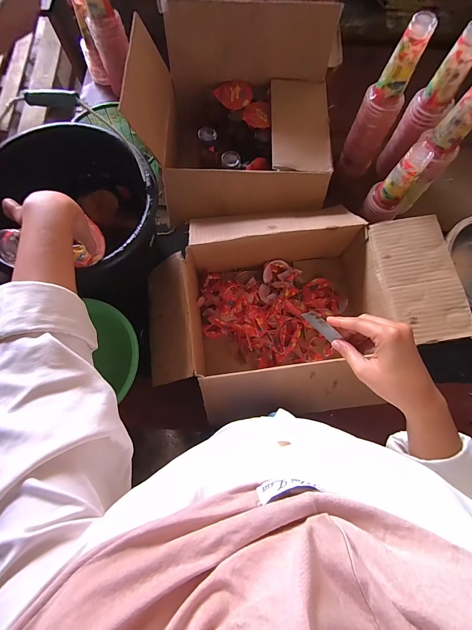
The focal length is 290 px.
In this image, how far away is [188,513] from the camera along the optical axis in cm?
19.3

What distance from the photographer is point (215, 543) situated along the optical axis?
0.583 ft

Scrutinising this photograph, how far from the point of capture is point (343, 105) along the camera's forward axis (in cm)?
72.9

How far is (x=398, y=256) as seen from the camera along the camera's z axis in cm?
50.4

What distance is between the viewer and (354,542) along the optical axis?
0.171 meters

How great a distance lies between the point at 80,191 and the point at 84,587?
1.950 feet

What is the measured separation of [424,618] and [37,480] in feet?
0.741

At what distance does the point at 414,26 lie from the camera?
0.450 m

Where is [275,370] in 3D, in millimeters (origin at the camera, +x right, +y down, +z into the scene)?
(64, 91, 473)

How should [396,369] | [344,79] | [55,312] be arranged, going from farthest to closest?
[344,79]
[396,369]
[55,312]

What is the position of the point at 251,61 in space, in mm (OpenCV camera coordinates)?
(31, -519, 590)

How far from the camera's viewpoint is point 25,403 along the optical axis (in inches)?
8.63

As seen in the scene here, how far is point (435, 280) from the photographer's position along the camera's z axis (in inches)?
19.12

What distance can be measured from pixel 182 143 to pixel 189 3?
9.29 inches

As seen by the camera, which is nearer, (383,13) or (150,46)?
(150,46)

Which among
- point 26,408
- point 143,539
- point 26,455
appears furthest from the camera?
point 26,408

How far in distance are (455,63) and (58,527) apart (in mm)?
777

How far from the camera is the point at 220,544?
7.00 inches

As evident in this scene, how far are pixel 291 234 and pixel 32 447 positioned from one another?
19.00 inches

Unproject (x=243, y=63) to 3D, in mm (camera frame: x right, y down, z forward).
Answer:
(15, -517, 592)

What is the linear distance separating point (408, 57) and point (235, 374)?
0.595 meters

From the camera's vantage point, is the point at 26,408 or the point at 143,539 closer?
the point at 143,539

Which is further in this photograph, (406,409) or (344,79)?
(344,79)
